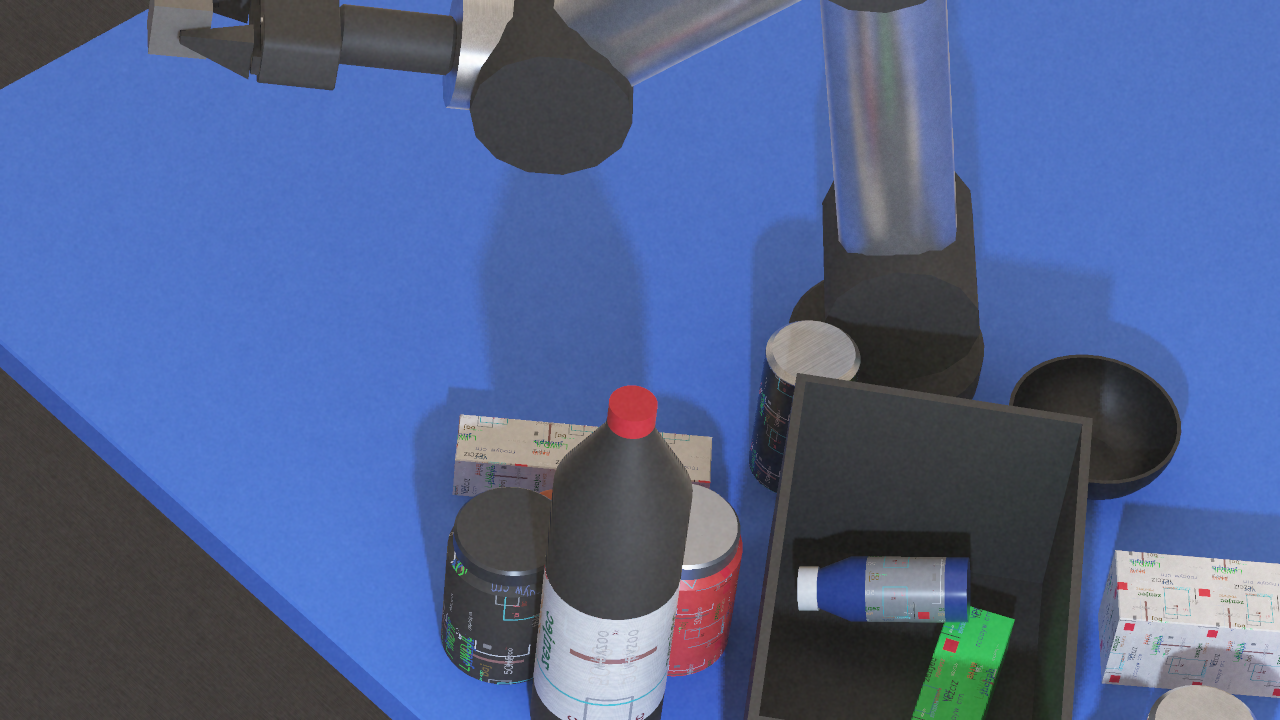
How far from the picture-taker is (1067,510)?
258.2 centimetres

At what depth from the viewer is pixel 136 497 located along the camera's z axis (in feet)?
12.581

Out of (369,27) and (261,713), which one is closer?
(369,27)

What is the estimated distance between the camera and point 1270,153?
3.017 metres

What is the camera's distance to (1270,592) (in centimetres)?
261.3

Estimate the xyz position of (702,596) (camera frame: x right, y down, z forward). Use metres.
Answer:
(0.041, 0.156, 2.546)

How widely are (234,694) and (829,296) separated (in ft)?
3.807

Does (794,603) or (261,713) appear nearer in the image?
(794,603)

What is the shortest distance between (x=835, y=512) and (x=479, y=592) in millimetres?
284

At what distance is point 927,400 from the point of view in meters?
2.573

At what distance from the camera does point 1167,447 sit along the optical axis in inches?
108.31

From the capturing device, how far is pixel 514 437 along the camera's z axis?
106.14 inches

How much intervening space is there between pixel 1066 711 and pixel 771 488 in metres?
0.388

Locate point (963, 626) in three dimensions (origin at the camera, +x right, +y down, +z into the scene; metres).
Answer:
(0.219, 0.181, 2.610)

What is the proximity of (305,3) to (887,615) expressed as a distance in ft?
1.865

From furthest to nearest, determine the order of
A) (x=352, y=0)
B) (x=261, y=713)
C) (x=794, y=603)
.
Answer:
(x=261, y=713)
(x=352, y=0)
(x=794, y=603)

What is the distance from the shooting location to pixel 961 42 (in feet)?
10.092

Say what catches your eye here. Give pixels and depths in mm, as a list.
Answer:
- bowl [1118, 413]: 2792 mm
- jar [495, 584]: 2519 mm
